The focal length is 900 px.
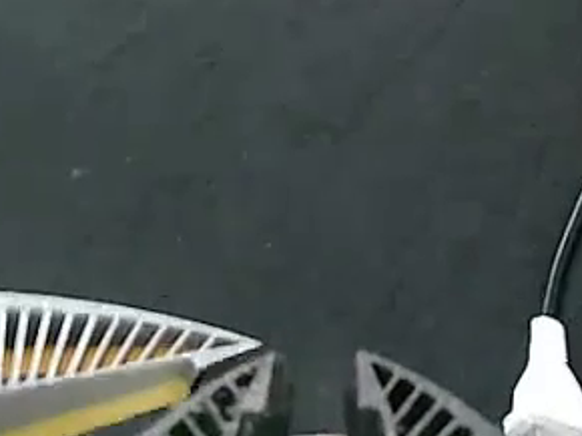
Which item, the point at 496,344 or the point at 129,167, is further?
the point at 129,167

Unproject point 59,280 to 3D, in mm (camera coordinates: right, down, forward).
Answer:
(-81, 22, 330)

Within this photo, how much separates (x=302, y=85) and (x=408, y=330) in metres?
0.12

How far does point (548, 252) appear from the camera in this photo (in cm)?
27.7

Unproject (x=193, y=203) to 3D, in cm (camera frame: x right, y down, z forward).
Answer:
(-3.5, -0.5, 33.3)

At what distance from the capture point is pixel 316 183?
1.054 ft

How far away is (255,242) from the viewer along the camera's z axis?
31.5 centimetres

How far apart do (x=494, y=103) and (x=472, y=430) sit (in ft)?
0.74

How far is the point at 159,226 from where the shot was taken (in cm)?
33.1

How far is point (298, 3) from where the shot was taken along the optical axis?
37.7 cm

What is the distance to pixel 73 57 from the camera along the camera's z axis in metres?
0.40

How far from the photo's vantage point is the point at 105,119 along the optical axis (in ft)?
1.21

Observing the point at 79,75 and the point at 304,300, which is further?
the point at 79,75

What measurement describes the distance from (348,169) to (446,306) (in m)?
0.07

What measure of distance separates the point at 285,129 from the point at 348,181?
3.7 cm

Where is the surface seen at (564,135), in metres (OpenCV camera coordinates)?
(0.093, -0.028, 0.301)

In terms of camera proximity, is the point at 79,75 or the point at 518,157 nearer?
the point at 518,157

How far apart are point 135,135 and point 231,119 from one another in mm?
38

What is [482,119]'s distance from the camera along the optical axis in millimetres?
315

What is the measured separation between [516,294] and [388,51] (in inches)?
4.67

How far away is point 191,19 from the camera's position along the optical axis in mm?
390
